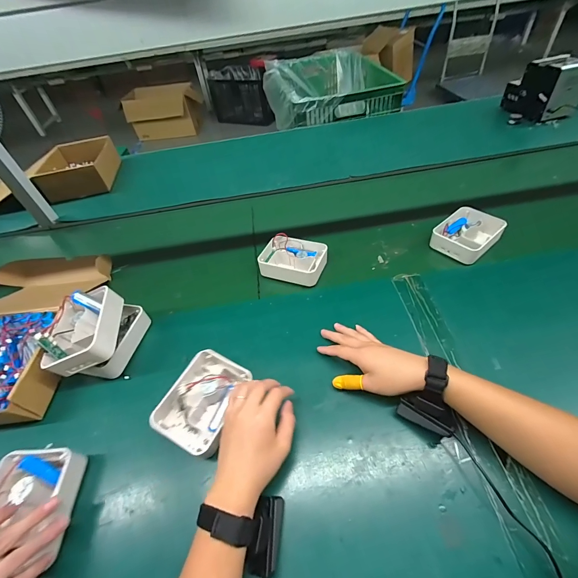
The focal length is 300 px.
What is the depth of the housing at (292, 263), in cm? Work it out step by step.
Endpoints: (260, 252), (324, 269)
Physical size ≈ 14.2 cm
Apparent size = √((324 - 260)² + (269 - 252)²) = 66 px
Depth = focal length × physical size / apparent size = 300 × 14.2 / 66 = 64.5 cm
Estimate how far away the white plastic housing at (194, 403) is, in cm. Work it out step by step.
Endpoints: (225, 357), (176, 445)
Physical size ≈ 15.0 cm
Apparent size = √((225 - 176)² + (445 - 357)²) = 101 px
Depth = focal length × physical size / apparent size = 300 × 15.0 / 101 = 44.6 cm
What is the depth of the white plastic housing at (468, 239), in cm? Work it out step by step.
Endpoints: (437, 224), (489, 249)
Physical size ≈ 12.3 cm
Apparent size = √((489 - 437)² + (249 - 224)²) = 58 px
Depth = focal length × physical size / apparent size = 300 × 12.3 / 58 = 63.6 cm
